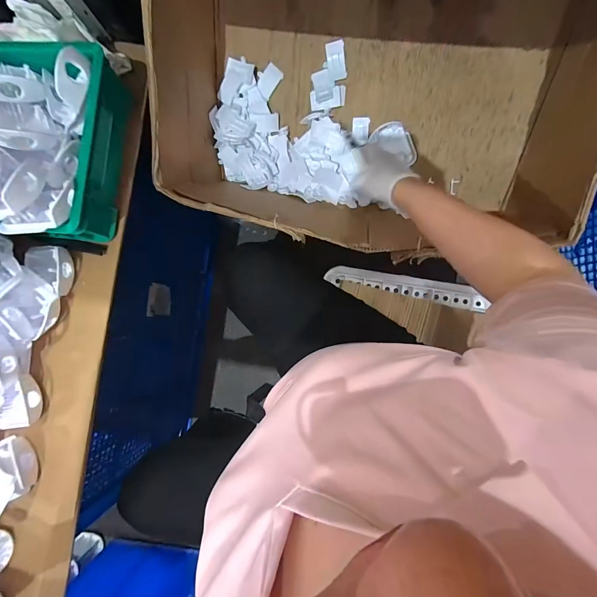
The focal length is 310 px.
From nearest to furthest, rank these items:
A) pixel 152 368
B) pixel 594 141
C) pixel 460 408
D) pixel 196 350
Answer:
1. pixel 460 408
2. pixel 594 141
3. pixel 152 368
4. pixel 196 350

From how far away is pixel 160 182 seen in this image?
529 mm

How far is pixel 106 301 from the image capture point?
0.492 meters

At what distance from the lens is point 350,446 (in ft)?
0.724

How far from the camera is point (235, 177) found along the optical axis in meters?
0.734

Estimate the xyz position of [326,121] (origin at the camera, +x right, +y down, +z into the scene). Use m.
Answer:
(0.061, -0.379, 0.663)

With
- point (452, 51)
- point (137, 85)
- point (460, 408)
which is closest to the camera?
point (460, 408)

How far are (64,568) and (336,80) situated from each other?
38.21 inches

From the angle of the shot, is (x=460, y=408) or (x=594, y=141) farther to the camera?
(x=594, y=141)

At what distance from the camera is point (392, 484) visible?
18.1 centimetres

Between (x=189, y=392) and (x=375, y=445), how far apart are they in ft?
2.893

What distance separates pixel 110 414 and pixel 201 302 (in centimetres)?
38.8

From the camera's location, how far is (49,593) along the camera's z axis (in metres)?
0.455

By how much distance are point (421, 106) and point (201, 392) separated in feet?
3.170

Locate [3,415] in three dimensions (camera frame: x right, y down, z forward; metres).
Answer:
(-0.471, 0.187, 0.492)

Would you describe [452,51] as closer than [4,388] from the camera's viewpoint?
No

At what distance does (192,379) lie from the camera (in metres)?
0.977

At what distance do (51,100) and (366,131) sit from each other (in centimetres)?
55.3

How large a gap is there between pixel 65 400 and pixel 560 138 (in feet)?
2.786

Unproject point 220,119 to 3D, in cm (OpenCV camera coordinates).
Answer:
(-16.7, -38.4, 66.3)

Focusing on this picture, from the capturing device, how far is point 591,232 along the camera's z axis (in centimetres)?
51.6

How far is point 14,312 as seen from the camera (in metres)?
0.454

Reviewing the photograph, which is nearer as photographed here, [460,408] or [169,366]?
[460,408]
